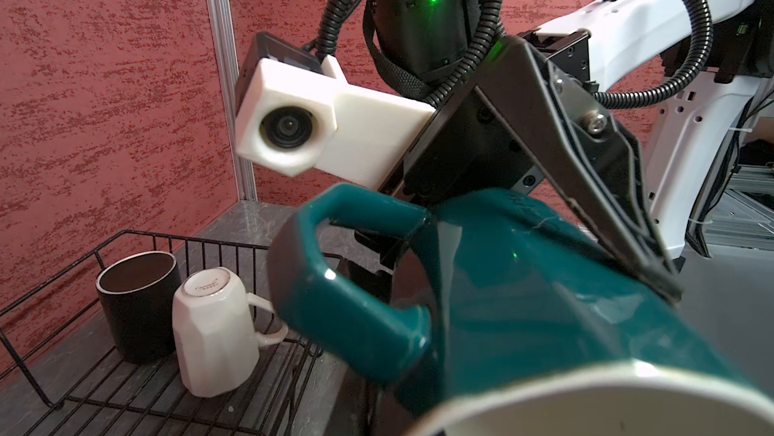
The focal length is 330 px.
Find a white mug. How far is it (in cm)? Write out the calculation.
Pixel: (217, 338)
Edges: (174, 295), (253, 369)
Apparent span = √((253 − 174)² + (369 − 295)²) = 108 px
True span ≈ 12.3 cm
Depth = focal length × true span / apparent span = 330 × 12.3 / 108 = 37.6 cm
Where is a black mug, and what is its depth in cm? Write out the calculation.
Pixel: (139, 283)
Edges: (130, 256), (163, 356)
Apparent span = √((163 − 130)² + (356 − 256)²) = 105 px
True span ≈ 12.4 cm
Depth = focal length × true span / apparent span = 330 × 12.4 / 105 = 39.0 cm
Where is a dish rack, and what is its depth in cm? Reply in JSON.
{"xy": [126, 422], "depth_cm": 36.3}
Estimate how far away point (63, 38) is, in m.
0.447
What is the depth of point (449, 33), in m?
0.194
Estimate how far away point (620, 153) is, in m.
0.118
